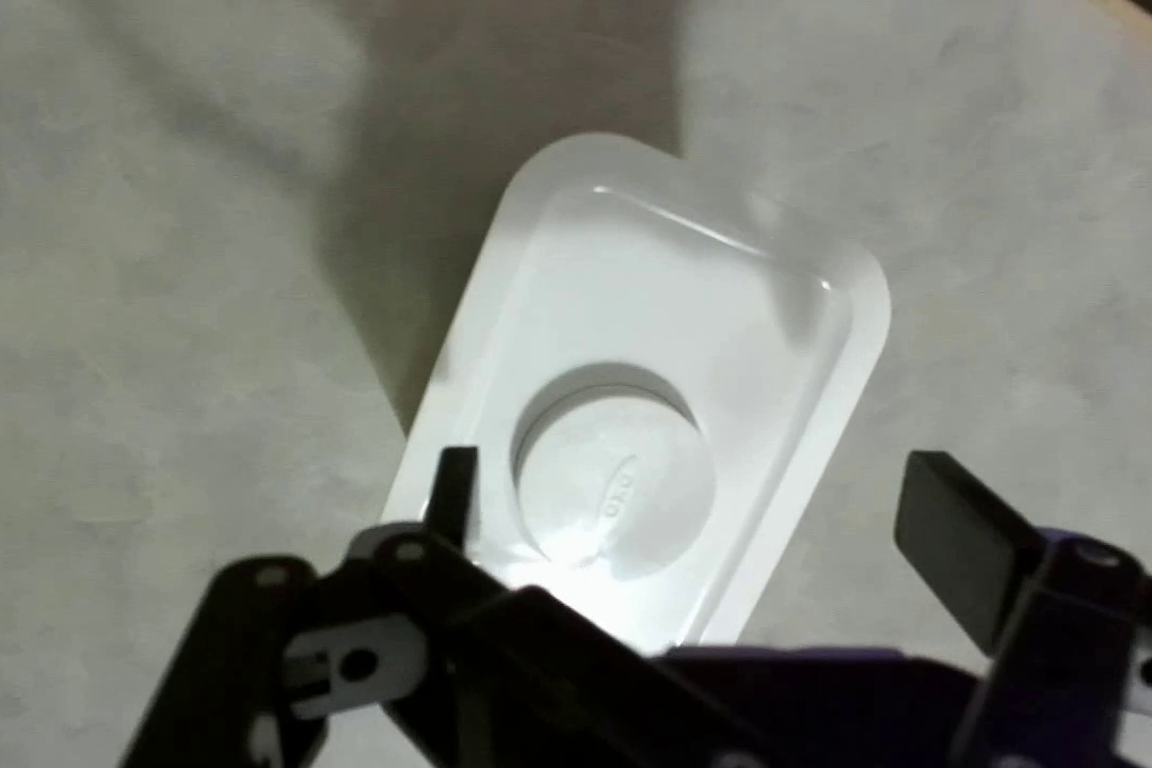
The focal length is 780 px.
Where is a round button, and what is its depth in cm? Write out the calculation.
Pixel: (613, 467)
Opposite edges: (519, 458), (713, 502)
Size in pixels = sqrt((713 - 519)**2 + (502 - 458)**2) = 199 px
Actual size ~ 5.3 cm
Distance = focal length * actual size / size in pixels = 780 * 5.3 / 199 = 20.8 cm
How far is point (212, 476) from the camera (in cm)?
36.6
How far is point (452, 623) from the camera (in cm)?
9.5
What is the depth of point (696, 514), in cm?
20.6
